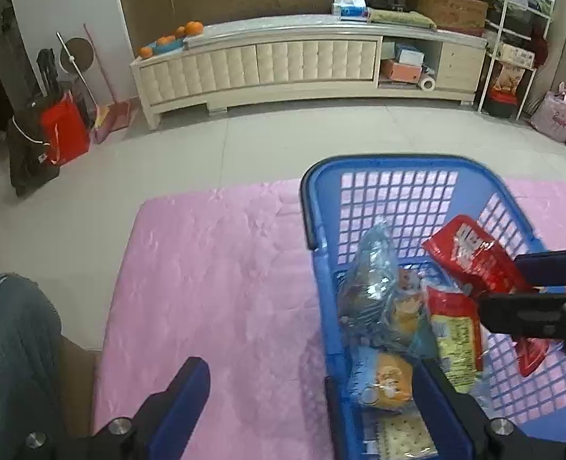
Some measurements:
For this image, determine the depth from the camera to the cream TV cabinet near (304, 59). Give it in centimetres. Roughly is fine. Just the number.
125
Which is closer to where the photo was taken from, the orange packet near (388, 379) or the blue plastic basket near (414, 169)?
orange packet
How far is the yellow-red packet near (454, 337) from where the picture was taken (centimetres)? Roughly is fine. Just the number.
23
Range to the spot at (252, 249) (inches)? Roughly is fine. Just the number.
14
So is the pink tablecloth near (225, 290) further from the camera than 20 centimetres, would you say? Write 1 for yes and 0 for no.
1
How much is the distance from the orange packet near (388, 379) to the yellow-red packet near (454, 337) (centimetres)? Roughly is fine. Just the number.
7
